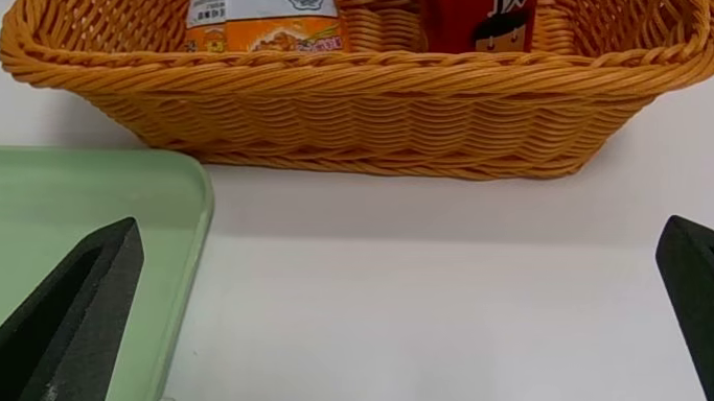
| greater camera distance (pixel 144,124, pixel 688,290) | pixel 144,124 |
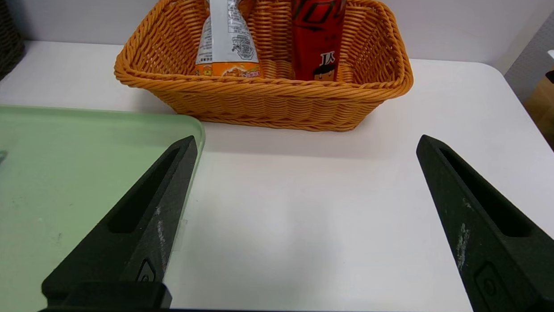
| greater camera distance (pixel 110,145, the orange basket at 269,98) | pixel 110,145 |
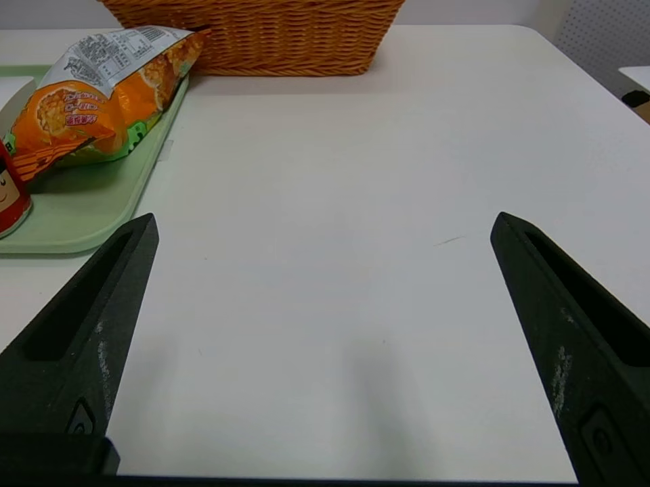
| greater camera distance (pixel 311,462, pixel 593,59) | pixel 593,59 |
